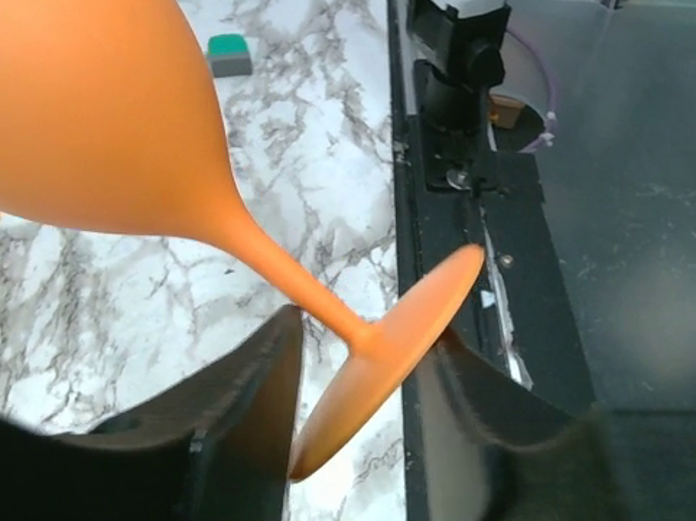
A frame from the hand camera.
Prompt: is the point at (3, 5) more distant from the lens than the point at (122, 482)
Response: yes

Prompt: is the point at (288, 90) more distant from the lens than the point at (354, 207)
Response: yes

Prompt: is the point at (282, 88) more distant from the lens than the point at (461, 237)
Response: yes

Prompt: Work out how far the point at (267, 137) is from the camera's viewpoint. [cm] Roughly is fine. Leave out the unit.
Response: 57

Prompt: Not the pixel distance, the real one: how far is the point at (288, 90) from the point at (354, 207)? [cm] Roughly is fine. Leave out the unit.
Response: 18

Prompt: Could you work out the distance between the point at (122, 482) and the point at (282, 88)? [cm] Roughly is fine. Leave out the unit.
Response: 60

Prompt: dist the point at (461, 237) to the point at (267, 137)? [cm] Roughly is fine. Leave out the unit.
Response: 22

